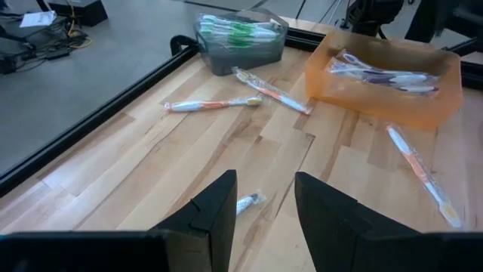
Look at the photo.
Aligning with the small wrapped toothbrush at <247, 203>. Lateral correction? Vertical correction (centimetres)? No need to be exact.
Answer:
1 centimetre to the left, 14 centimetres down
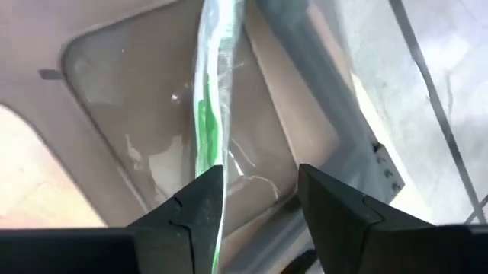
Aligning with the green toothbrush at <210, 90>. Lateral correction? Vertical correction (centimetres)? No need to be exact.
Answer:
3 centimetres to the left, 3 centimetres up
